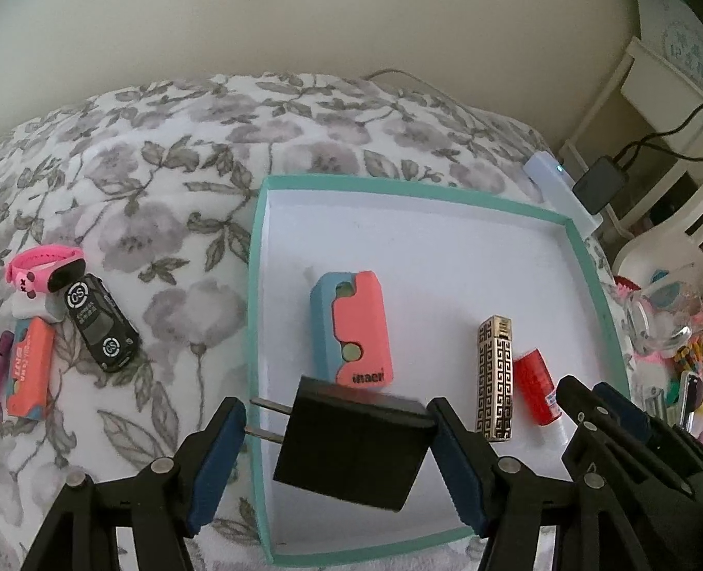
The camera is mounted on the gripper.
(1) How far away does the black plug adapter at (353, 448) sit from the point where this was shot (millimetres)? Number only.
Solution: 94
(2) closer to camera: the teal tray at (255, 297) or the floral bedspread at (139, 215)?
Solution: teal tray
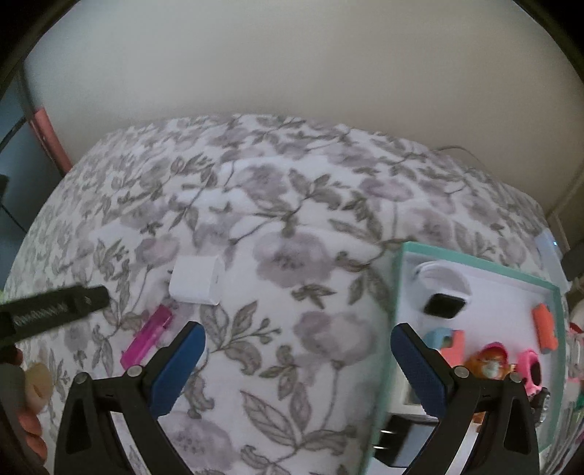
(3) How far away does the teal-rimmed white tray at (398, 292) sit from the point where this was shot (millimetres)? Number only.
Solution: 164
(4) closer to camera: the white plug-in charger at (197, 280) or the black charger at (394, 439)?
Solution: black charger
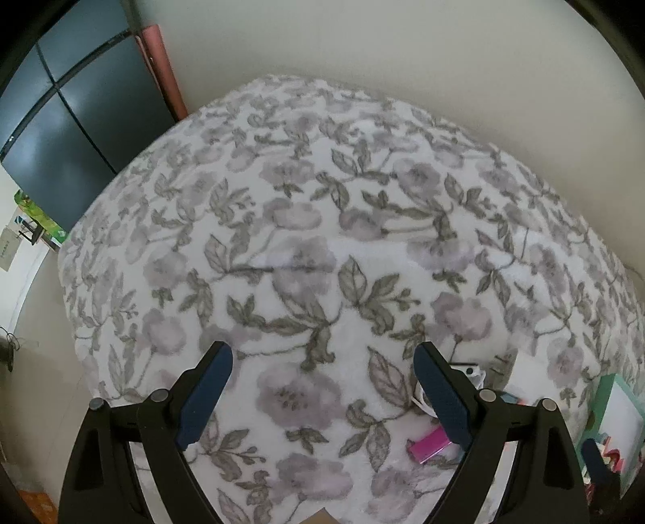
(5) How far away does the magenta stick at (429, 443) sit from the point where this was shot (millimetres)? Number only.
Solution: 150
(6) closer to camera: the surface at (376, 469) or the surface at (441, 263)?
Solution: surface at (376, 469)
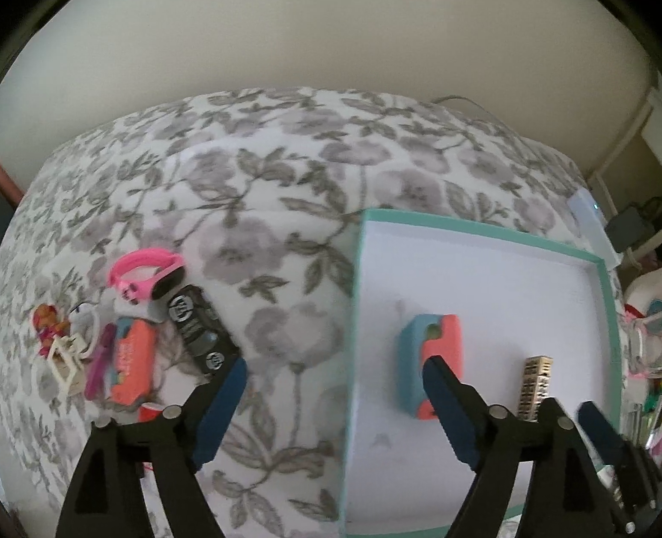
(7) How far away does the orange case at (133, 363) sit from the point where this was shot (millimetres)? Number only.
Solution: 145
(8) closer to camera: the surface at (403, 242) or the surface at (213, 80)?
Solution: surface at (403, 242)
